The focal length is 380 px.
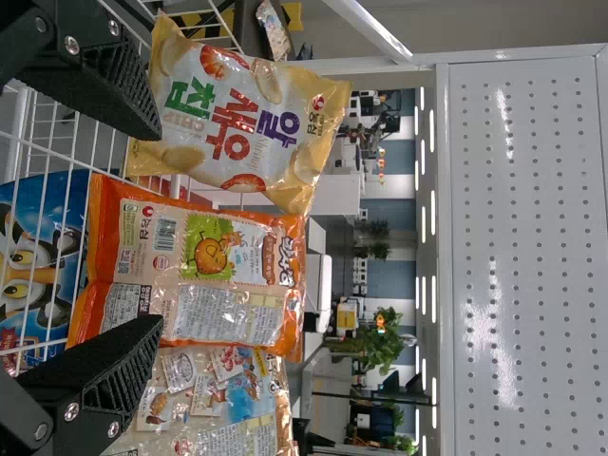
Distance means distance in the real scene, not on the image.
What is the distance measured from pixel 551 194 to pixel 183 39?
438mm

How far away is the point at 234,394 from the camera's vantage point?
15.70 inches

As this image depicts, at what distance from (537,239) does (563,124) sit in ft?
0.443

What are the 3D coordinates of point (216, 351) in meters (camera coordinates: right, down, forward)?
(-0.100, 0.136, 0.405)

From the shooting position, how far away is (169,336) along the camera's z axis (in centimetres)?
36.4

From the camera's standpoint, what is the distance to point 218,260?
375mm

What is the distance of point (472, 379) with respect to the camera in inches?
15.92

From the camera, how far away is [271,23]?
140.8cm

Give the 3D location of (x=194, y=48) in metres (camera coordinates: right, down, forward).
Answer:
(-0.123, -0.191, 0.401)

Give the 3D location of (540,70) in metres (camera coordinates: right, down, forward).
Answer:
(0.270, -0.181, 0.432)

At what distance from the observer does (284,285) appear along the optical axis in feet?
1.352

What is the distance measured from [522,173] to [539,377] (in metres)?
0.222

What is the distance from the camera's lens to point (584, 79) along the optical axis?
42.1 centimetres

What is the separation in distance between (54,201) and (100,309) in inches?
6.97

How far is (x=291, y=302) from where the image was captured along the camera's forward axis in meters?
0.417

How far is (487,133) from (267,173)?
0.261 metres

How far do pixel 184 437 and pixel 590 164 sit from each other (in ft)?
1.687

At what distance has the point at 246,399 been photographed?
404 millimetres
